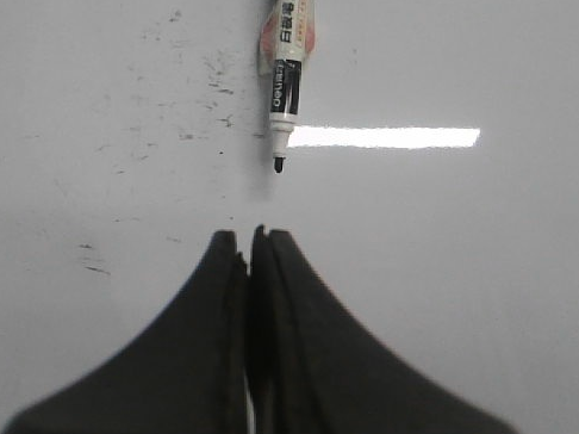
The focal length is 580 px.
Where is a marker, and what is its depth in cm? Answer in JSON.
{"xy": [286, 43], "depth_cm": 30.1}
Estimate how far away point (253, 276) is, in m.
0.120
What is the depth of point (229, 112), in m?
0.325
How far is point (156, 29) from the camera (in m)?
0.326
